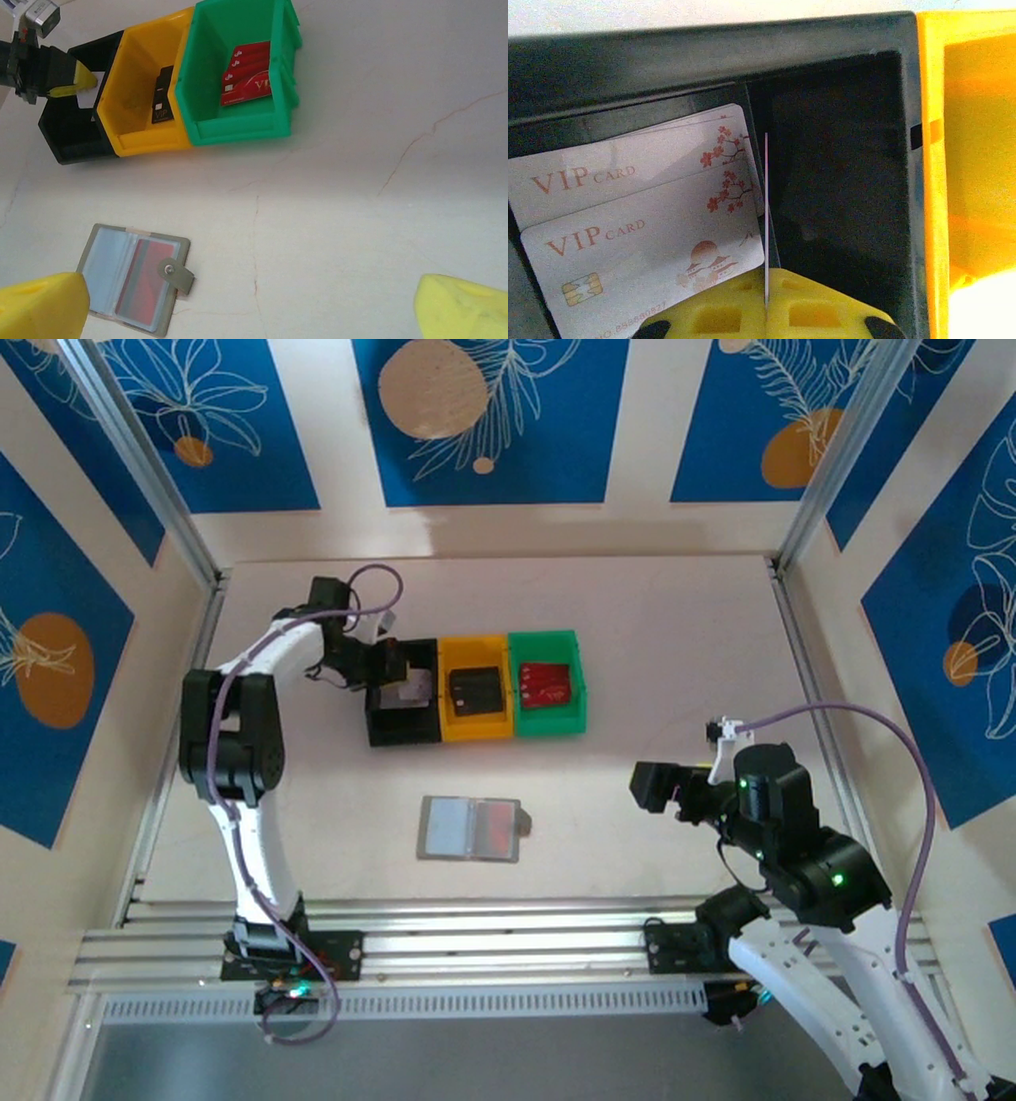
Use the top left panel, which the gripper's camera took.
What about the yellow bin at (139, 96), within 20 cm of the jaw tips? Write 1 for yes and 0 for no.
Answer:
0
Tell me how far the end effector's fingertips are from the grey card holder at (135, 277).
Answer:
32.1 cm
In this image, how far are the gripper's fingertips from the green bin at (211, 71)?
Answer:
36.5 cm
